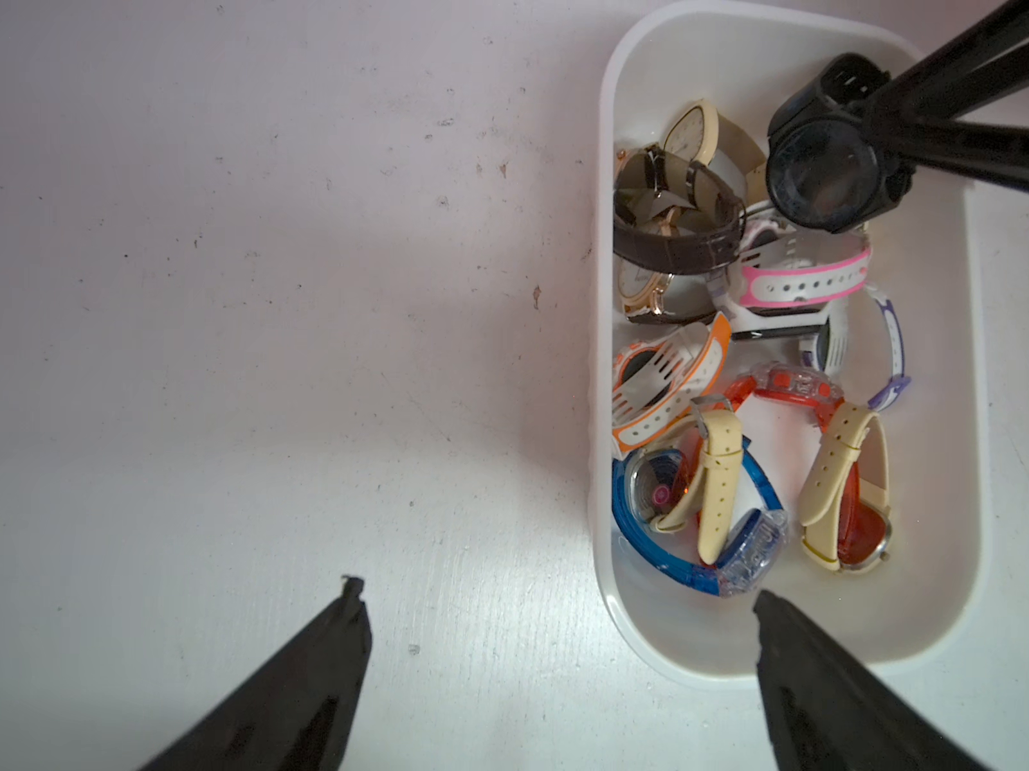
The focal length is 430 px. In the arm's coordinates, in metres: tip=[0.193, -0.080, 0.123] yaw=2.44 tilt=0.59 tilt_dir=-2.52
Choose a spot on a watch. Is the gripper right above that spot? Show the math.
Watch: pixel (667, 371)
Spot straight below the gripper: (517, 518)
Gap right in the picture ≈ 0.064 m
Gap up in the picture ≈ 0.064 m
Picture right, in the arm's axes = (cos(yaw), sin(yaw)) = (cos(2.44), sin(2.44)) = (-0.764, 0.645)
Picture up, in the arm's axes = (-sin(yaw), cos(yaw)) = (-0.645, -0.764)
Move = gap right × picture right + gap up × picture up = 0.064 × (-0.764, 0.645) + 0.064 × (-0.645, -0.764) = (-0.090, -0.008) m
New position = tip + move = (0.193, -0.080) + (-0.090, -0.008) = (0.103, -0.088) m
Distance to move = √((-0.090)² + (-0.008)²) = 0.090 m
Lined up (within 0.02 m)? 0.090 ≥ 0.02, so no
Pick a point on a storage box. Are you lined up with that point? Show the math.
Storage box: pixel (736, 54)
Spot straight below the gripper: (517, 518)
Gap right in the picture ≈ 0.091 m
Gap up in the picture ≈ 0.195 m
Picture right, in the arm's axes = (cos(yaw), sin(yaw)) = (cos(2.44), sin(2.44)) = (-0.764, 0.645)
Picture up, in the arm's axes = (-sin(yaw), cos(yaw)) = (-0.645, -0.764)
Move = gap right × picture right + gap up × picture up = 0.091 × (-0.764, 0.645) + 0.195 × (-0.645, -0.764) = (-0.195, -0.090) m
New position = tip + move = (0.193, -0.080) + (-0.195, -0.090) = (-0.002, -0.170) m
Distance to move = √((-0.195)² + (-0.090)²) = 0.215 m
Lined up (within 0.02 m)? 0.215 ≥ 0.02, so no
